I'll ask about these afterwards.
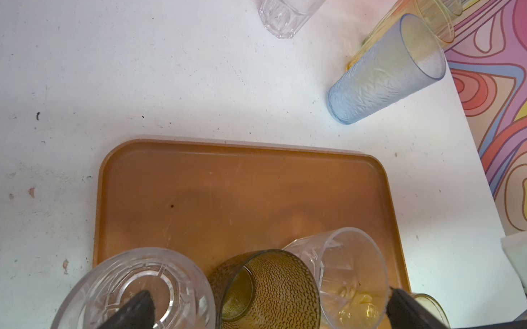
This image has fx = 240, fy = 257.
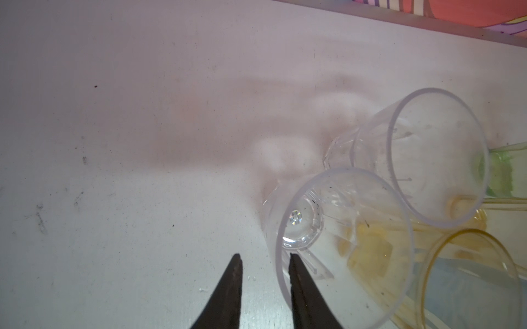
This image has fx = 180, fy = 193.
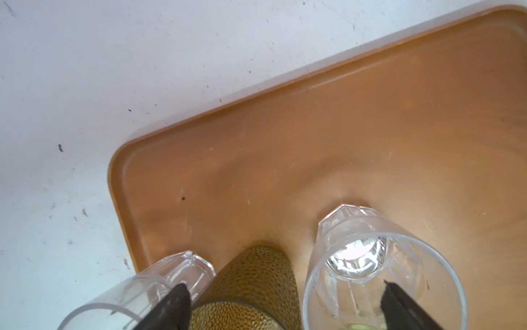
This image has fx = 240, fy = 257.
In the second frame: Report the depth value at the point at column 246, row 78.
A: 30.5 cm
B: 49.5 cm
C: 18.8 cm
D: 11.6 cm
C

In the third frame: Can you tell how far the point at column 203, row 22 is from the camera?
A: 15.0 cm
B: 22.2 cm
B

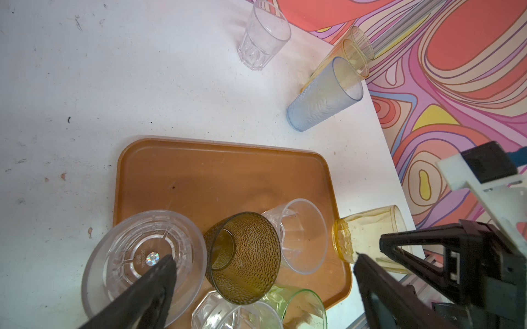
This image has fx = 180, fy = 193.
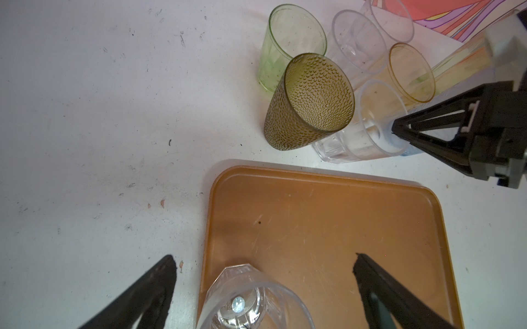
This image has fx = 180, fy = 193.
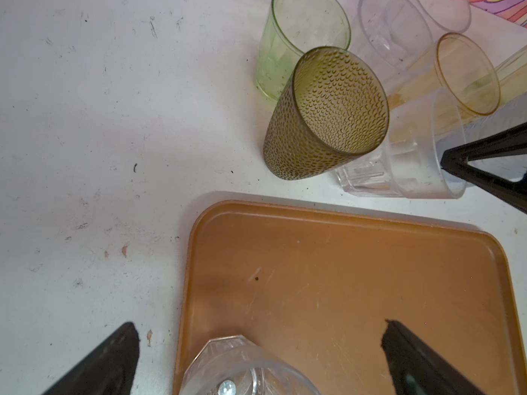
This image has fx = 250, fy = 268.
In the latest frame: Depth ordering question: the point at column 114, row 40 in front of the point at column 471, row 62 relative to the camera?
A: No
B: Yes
B

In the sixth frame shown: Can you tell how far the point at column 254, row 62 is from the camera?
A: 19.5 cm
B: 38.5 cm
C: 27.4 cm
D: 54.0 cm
C

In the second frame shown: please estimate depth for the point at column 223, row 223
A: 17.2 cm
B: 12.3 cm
A

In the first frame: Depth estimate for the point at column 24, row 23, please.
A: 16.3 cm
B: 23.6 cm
B

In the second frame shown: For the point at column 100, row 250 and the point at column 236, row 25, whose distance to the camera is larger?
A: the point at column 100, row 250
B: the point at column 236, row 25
B

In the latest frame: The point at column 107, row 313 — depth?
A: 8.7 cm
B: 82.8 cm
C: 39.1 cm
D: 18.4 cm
D

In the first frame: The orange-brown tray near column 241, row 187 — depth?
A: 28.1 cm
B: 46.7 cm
A

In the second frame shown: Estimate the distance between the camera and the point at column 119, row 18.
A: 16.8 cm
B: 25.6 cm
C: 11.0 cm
A

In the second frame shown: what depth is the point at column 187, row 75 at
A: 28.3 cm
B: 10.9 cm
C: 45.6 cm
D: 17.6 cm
D

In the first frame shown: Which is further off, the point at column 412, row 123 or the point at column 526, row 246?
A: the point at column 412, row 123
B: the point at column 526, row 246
A

